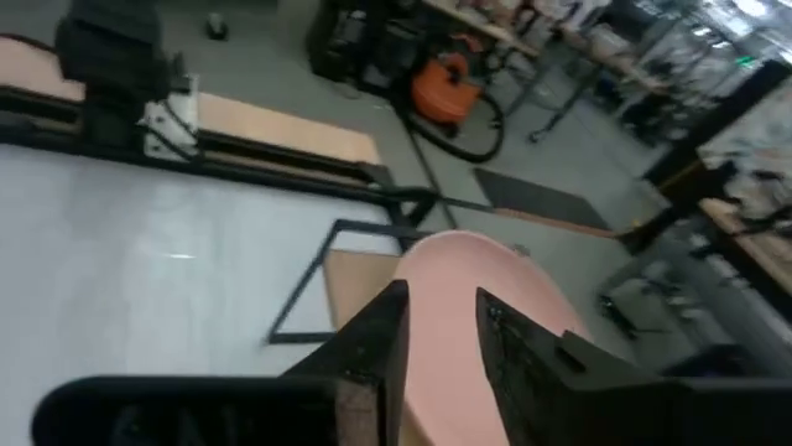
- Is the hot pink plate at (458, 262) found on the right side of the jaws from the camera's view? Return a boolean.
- true
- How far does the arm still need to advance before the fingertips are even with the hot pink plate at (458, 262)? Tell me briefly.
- 220mm forward.
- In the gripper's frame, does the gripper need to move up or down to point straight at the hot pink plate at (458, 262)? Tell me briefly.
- It's down.
